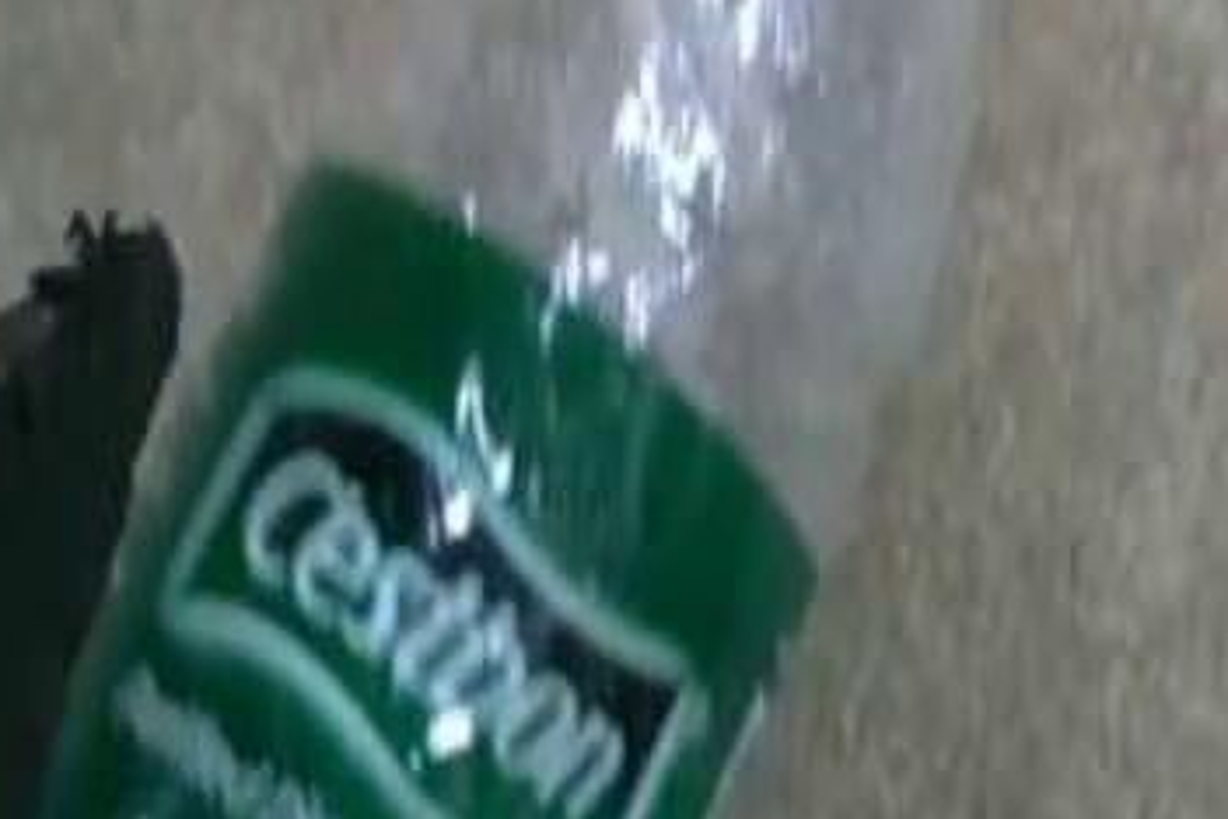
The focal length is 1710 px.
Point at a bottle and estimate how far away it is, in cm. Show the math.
Pixel: (495, 516)
Opposite edges: (219, 356), (806, 593)
Size in the image = sqrt((806 - 219)^2 + (593 - 356)^2) = 633 px
Actual size ≈ 5.6 cm
Depth = focal length * actual size / size in the image = 1710 * 5.6 / 633 = 15.1 cm
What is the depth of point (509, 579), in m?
0.144
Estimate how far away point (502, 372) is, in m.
0.146
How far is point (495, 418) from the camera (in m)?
0.146
